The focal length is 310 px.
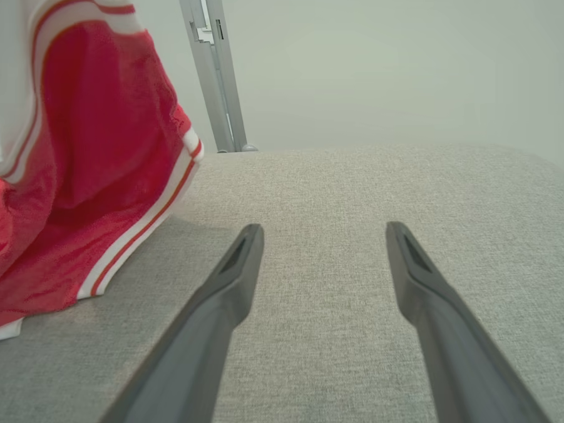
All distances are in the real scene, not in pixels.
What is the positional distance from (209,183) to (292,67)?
0.416 meters

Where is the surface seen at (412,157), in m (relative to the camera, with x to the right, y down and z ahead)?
(0.164, -0.068, 0.374)

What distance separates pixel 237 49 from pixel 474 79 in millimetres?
505

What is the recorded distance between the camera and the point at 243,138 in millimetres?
751

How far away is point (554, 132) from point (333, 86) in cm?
53.8

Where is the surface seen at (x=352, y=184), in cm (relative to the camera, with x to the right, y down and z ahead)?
(7.5, -2.9, 32.3)

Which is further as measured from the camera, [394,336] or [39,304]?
[39,304]

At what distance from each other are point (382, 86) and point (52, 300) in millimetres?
657

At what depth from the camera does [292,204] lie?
11.73 inches

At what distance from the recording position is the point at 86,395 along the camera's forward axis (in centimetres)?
17.5

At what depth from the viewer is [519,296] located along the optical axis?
0.192m

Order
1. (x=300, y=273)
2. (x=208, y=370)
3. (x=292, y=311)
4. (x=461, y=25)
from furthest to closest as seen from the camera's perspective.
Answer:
(x=461, y=25) → (x=300, y=273) → (x=292, y=311) → (x=208, y=370)

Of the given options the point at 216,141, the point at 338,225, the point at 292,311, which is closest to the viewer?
the point at 292,311

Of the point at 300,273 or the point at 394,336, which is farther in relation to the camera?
the point at 300,273

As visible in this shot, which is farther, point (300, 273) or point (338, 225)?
point (338, 225)

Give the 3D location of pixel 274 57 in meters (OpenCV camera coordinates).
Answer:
(-0.015, -0.319, 0.639)

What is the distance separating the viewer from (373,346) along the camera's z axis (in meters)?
0.176

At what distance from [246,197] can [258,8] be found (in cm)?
46.7

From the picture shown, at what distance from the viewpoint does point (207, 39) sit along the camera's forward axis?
2.054 feet

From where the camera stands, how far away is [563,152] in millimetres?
681

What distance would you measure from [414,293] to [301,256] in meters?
0.163

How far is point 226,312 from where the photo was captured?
0.259 feet

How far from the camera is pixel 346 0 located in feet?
1.855
